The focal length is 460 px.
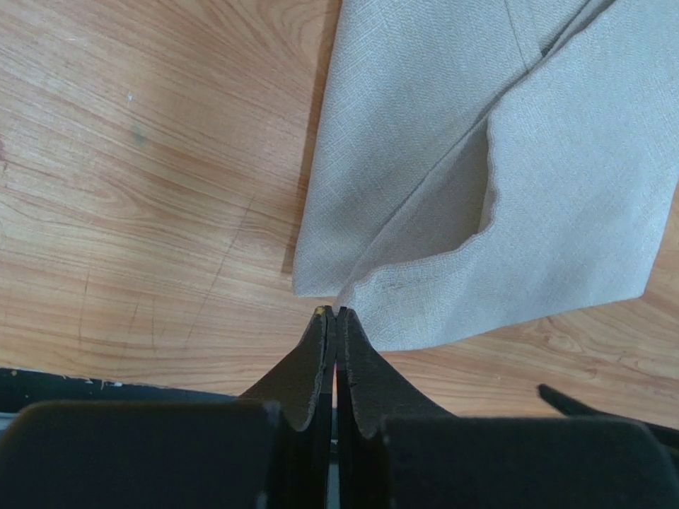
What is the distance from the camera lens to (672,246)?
1.036 ft

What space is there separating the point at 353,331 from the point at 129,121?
0.11 meters

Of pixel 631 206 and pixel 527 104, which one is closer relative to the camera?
pixel 527 104

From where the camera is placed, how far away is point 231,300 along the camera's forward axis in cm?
20.9

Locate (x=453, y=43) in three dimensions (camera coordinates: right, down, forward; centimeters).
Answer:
(4.7, -8.7, 18.9)

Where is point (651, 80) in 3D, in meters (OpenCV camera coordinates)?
(0.161, -0.090, 0.237)

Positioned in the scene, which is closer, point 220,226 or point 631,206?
point 220,226

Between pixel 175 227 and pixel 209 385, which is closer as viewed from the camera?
pixel 175 227

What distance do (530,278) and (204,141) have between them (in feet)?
0.61

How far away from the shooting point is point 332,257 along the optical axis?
0.21 m

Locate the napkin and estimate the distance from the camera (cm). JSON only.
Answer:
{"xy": [539, 159], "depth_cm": 23.2}

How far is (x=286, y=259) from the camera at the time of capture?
210mm

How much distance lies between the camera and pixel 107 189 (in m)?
0.17

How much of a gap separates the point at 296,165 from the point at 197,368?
0.350 ft

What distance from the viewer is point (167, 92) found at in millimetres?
164

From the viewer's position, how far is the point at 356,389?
0.08 metres

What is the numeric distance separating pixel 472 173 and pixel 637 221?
0.412 feet

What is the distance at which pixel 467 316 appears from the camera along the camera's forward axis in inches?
9.86
